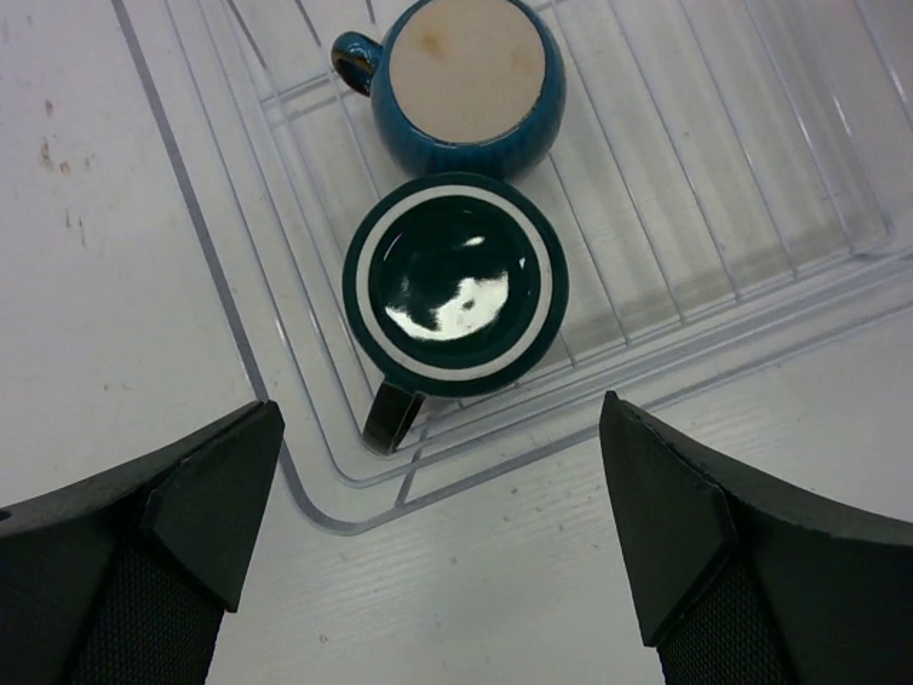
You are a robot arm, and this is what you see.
[request] Tell me if the tool tip is pointed at the navy cup @ <464, 86> with no more than 1.8 inches of miss.
[reply] yes
[request] In which direction and by how much should the end effector translate sideways to align with the upside-down dark green cup @ <457, 278>? In inches, please.
[reply] 0.2 inches to the right
[request] I'd like the distance from the camera to the upside-down dark green cup @ <457, 278>. In inches, please.
[reply] about 7.7 inches
